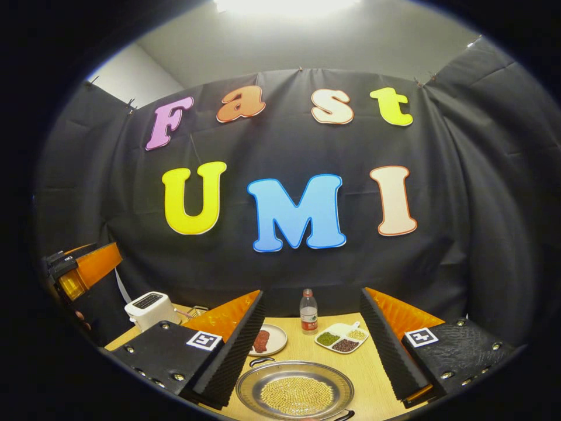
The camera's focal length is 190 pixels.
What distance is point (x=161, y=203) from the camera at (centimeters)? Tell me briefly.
The z-distance from the camera to point (x=161, y=203) is 72 cm.
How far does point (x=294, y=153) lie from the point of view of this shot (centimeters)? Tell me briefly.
The camera is separated from point (x=294, y=153) by 71 cm.
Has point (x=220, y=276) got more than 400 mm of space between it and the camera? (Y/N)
Y
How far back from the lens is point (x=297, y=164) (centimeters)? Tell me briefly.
Along the camera's viewing axis, point (x=297, y=164) is 71 cm out.
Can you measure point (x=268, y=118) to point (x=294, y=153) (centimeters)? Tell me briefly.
A straight line from point (x=268, y=118) to point (x=294, y=153) would be 23 cm long.
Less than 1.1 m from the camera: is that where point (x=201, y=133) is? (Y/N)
Y
